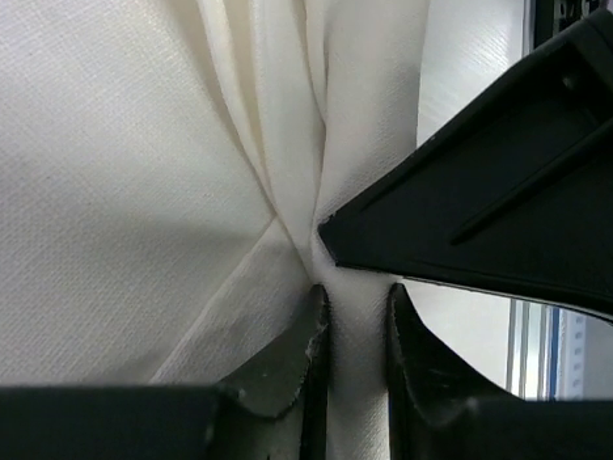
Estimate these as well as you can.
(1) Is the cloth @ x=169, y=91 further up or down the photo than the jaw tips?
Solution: Up.
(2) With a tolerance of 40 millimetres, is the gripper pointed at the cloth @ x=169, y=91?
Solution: No.
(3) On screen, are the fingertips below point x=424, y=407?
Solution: No.
